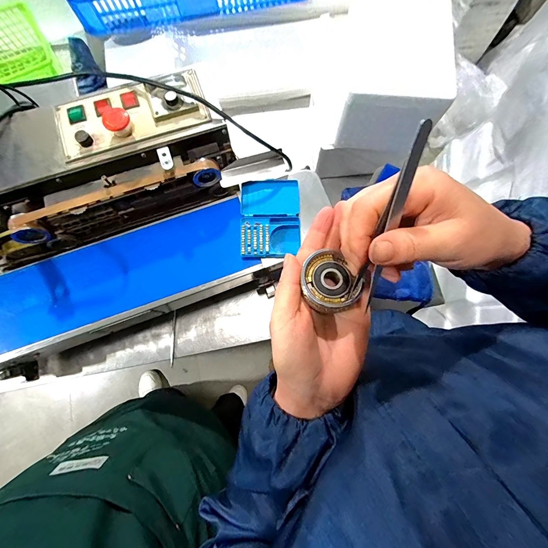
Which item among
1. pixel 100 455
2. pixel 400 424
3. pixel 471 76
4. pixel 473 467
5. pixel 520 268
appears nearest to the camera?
pixel 473 467

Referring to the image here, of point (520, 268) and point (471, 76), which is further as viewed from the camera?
point (471, 76)

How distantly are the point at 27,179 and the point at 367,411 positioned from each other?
1.733 ft

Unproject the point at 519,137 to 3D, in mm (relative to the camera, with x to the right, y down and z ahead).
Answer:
(830, -461, 931)

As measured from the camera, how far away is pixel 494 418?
6.43 inches

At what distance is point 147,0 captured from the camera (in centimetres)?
64.9

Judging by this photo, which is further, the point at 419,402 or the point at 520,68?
the point at 520,68

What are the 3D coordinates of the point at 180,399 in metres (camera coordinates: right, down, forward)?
(-0.386, 0.518, 1.142)

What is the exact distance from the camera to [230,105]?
743mm

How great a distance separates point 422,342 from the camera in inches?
8.83

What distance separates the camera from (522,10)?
5.931ft

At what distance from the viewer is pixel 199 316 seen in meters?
0.62

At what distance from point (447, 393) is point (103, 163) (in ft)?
1.69

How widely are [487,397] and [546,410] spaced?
2.6 cm

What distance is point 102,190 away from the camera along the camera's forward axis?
0.43m

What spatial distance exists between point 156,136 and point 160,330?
1.287 feet

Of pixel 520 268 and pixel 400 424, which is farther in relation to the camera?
pixel 520 268

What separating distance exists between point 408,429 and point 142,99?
0.55 metres

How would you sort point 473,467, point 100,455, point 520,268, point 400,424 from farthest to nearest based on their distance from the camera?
point 100,455
point 520,268
point 400,424
point 473,467

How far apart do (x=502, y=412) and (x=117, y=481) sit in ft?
1.36

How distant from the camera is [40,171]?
1.347ft

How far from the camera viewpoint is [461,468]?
0.16 metres

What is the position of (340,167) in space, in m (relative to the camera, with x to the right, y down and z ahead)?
(0.160, -0.256, 0.661)
